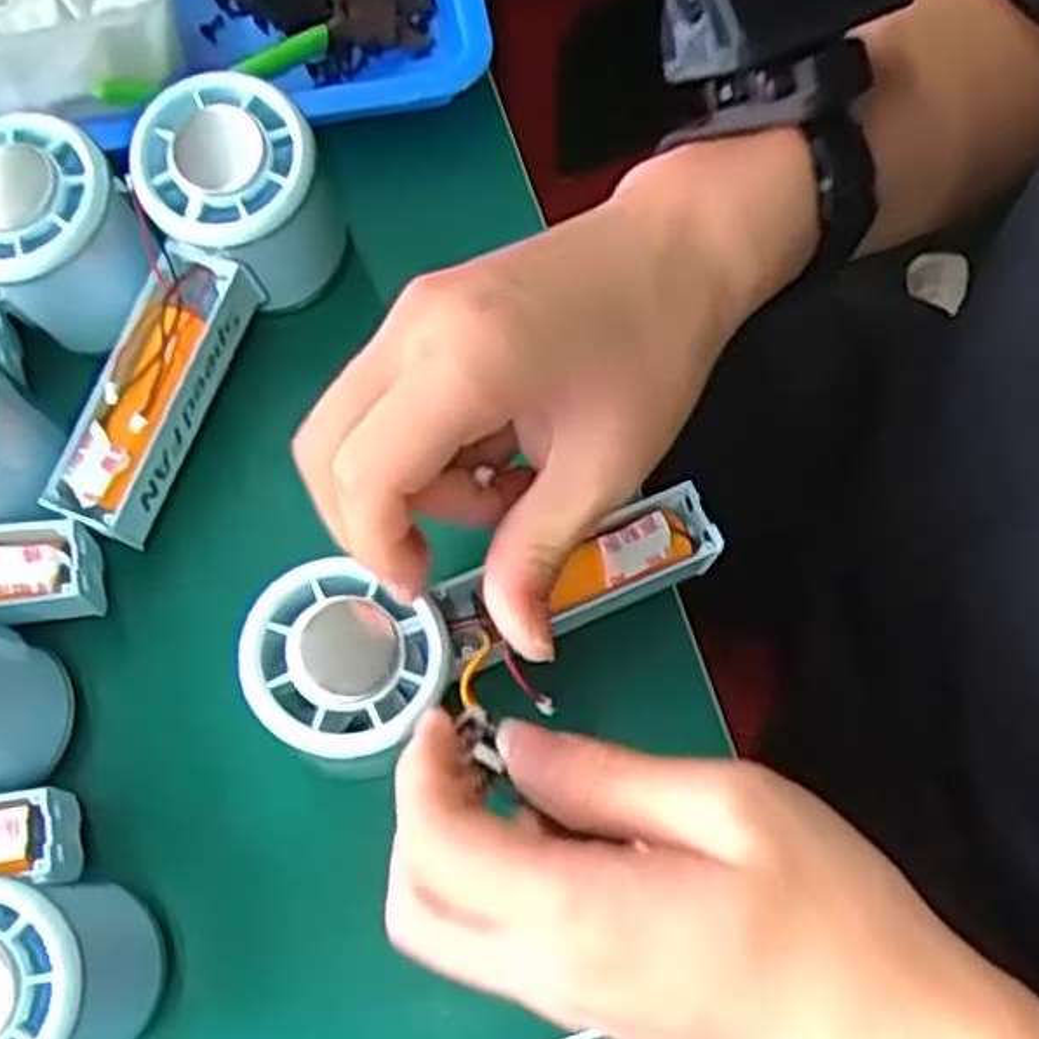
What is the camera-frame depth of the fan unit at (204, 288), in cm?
35.0
